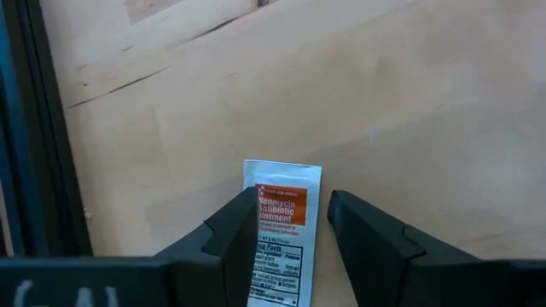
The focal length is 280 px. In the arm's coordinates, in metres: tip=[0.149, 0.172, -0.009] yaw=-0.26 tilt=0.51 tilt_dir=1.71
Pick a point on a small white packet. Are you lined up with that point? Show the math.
Small white packet: pixel (287, 182)
Spot straight below the gripper: (300, 204)
Offset right in the image ≈ -0.005 m
Offset up in the image ≈ 0.009 m
Image right, in the arm's axes = (cos(yaw), sin(yaw)) = (cos(-0.26), sin(-0.26)) = (0.966, -0.257)
Image up, in the arm's axes = (-sin(yaw), cos(yaw)) = (0.257, 0.966)
Move = offset right · image right + offset up · image up = -0.005 · (0.966, -0.257) + 0.009 · (0.257, 0.966) = (-0.003, 0.010) m
New position = tip + move = (0.149, 0.172) + (-0.003, 0.010) = (0.146, 0.182) m
Length of the move = √((-0.003)² + 0.010²) = 0.010 m
Lined up (within 0.02 m)? 0.010 < 0.02, so yes
